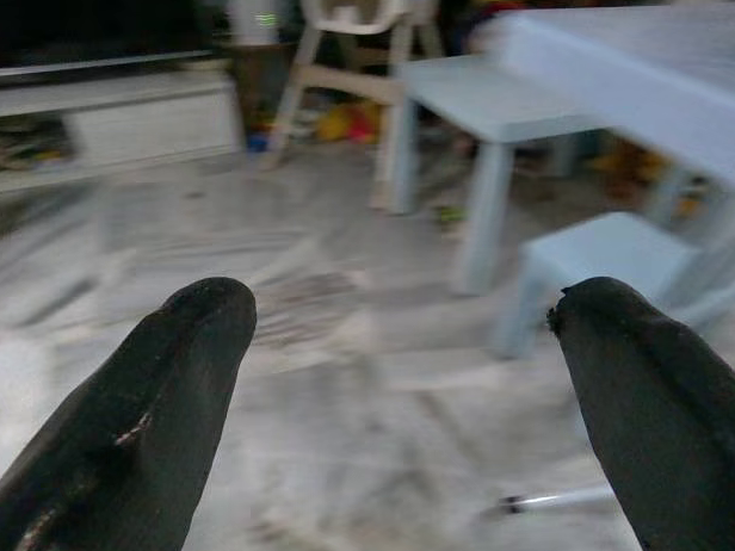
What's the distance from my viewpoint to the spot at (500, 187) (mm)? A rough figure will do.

1097

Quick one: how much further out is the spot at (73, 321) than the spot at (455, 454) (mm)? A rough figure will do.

275

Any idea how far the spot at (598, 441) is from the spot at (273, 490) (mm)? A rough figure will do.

864

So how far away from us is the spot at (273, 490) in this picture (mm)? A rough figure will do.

855

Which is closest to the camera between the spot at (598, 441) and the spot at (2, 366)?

spot at (598, 441)

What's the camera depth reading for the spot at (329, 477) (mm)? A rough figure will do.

872

